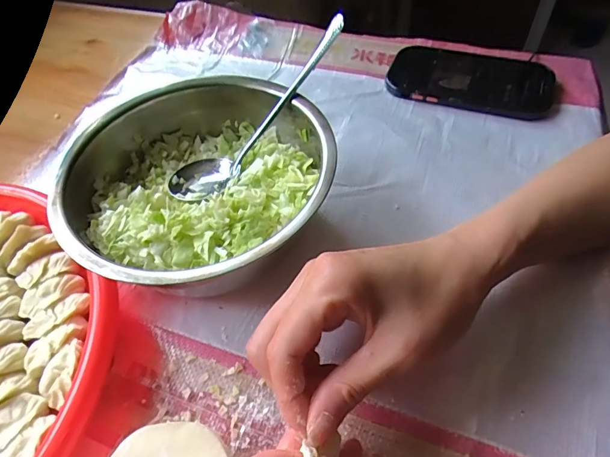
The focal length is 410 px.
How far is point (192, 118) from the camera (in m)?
0.28
